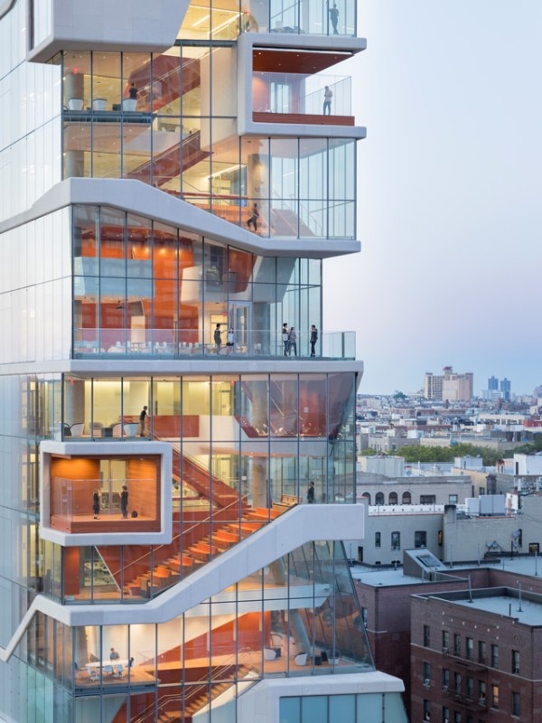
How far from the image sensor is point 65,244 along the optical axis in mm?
48594

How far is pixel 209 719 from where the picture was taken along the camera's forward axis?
49500 millimetres

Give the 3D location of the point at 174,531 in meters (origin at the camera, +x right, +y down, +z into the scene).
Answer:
(-3.21, 5.67, 48.88)

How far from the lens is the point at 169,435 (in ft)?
161

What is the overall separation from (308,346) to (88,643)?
12.7 meters

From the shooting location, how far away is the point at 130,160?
48844 mm

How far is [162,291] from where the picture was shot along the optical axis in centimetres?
4909

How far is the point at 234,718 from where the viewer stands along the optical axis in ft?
164

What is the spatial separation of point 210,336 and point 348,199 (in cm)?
680

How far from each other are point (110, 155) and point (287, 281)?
7813 mm

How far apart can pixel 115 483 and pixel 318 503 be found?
7.10m

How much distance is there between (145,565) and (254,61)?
58.2ft

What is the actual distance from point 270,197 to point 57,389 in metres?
9.88

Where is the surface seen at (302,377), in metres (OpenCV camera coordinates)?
(1.07, 0.54, 50.44)

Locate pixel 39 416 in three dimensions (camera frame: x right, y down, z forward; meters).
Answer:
(-8.12, 1.91, 51.38)

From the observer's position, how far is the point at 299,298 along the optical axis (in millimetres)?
52062

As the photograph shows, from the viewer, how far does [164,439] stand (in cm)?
4891

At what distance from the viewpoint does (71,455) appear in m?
47.9
